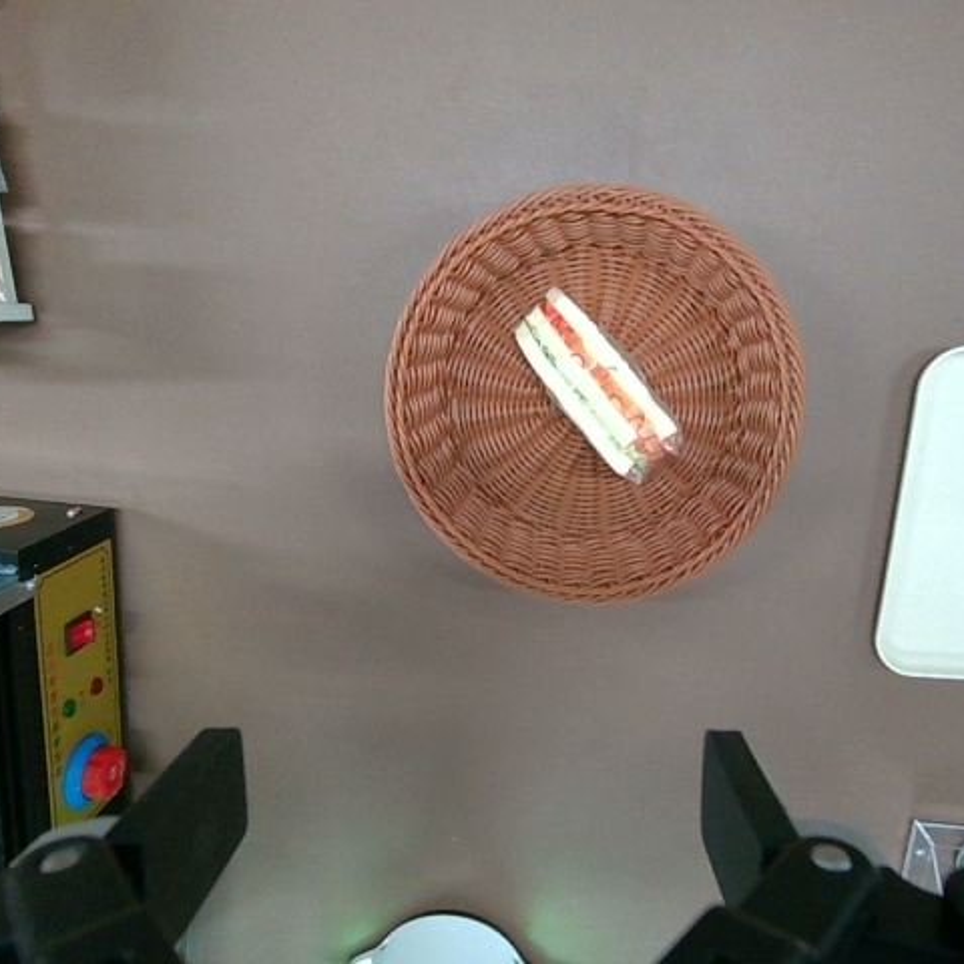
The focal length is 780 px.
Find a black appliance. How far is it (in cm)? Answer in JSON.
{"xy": [11, 641], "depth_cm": 52.8}
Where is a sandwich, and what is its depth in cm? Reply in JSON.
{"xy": [595, 382], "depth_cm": 50.6}
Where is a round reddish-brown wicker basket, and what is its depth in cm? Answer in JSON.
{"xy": [472, 485], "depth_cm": 60.9}
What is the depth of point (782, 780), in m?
0.67
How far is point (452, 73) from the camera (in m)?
0.55
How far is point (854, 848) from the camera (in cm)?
10.5
